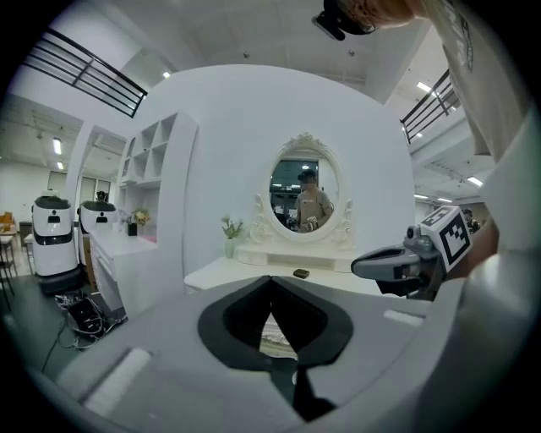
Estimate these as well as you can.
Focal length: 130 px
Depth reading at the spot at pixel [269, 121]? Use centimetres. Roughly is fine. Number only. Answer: 90
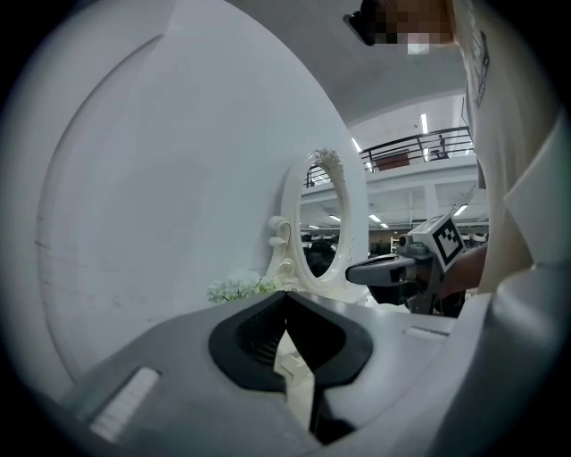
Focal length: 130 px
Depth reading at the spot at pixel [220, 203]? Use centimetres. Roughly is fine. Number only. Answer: 36
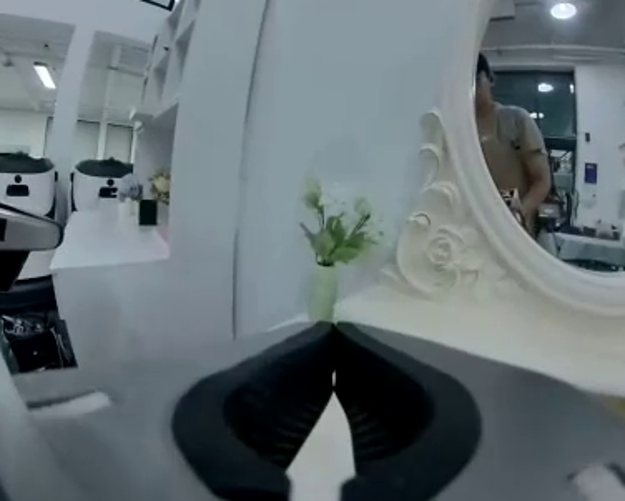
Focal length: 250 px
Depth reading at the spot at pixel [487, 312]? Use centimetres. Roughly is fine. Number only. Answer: 35
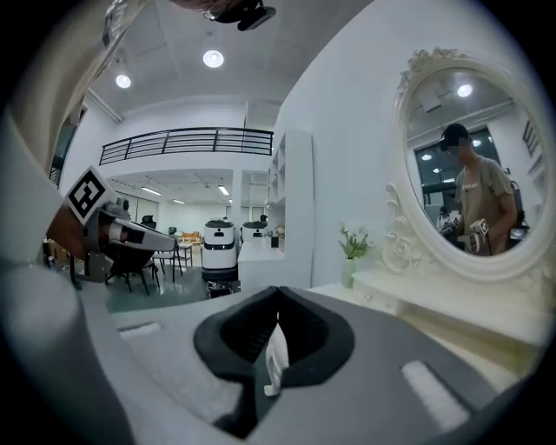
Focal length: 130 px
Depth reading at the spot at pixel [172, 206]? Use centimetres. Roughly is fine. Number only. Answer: 413
